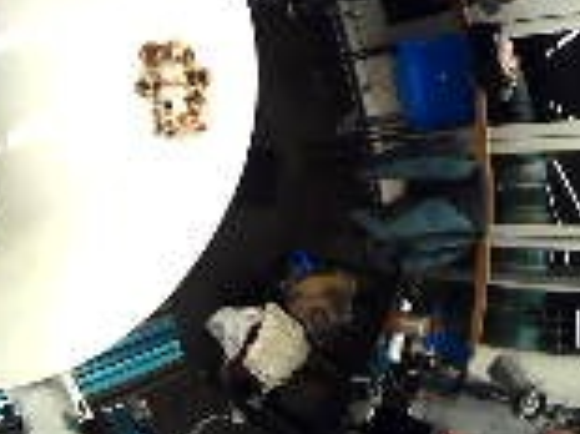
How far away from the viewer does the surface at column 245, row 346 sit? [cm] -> roughly 123 cm
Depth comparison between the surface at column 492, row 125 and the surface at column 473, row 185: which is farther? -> the surface at column 492, row 125
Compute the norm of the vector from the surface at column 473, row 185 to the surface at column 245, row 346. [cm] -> roughly 135 cm
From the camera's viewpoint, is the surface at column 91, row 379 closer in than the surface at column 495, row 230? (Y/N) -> Y
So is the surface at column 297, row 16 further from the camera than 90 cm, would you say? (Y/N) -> Y
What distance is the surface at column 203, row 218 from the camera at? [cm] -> roughly 52 cm
